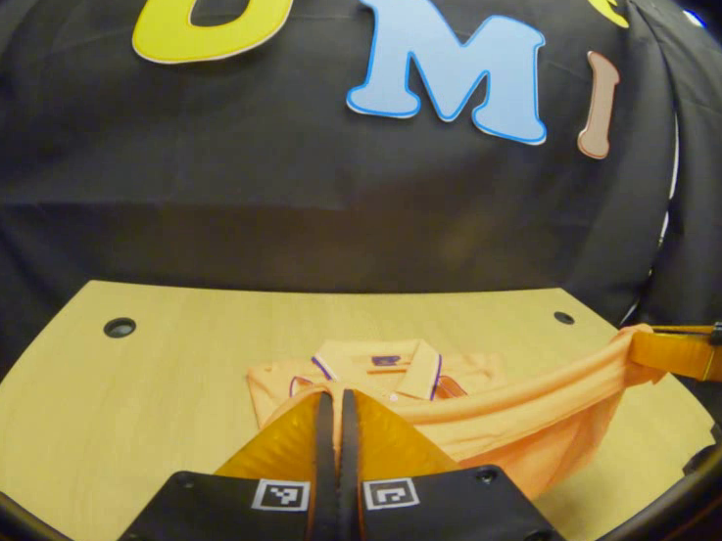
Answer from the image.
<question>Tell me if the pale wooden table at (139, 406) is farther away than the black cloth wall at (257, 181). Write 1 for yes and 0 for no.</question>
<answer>0</answer>
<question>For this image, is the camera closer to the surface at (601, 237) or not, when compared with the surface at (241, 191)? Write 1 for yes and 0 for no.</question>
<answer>0</answer>
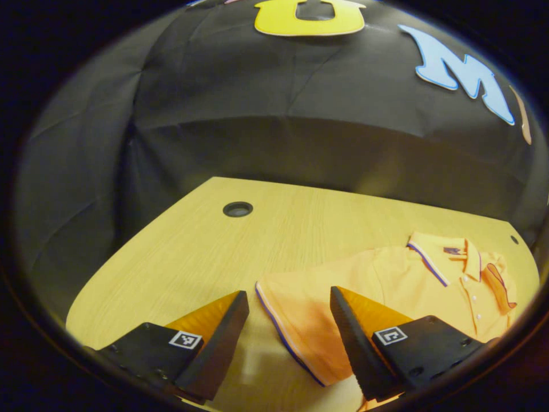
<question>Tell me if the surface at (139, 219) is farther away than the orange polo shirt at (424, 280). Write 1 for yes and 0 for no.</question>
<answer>1</answer>
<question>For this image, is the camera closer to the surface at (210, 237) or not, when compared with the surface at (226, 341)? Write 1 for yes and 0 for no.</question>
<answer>0</answer>
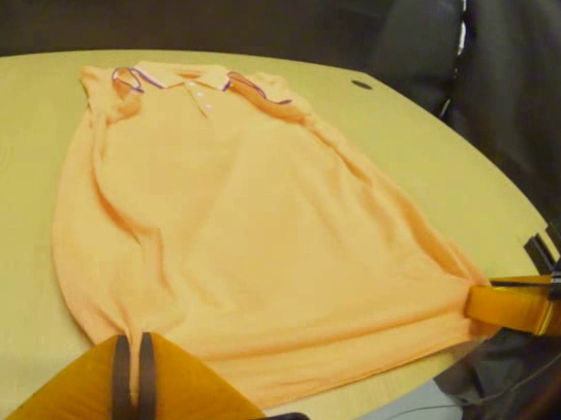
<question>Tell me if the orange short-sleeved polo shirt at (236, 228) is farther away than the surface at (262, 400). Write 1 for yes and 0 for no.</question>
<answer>1</answer>
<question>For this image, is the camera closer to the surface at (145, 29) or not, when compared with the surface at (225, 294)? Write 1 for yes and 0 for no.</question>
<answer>0</answer>
